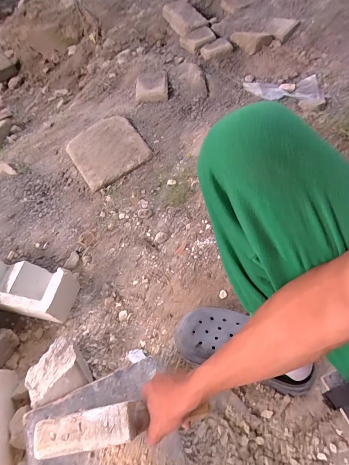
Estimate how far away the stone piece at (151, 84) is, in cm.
97.7
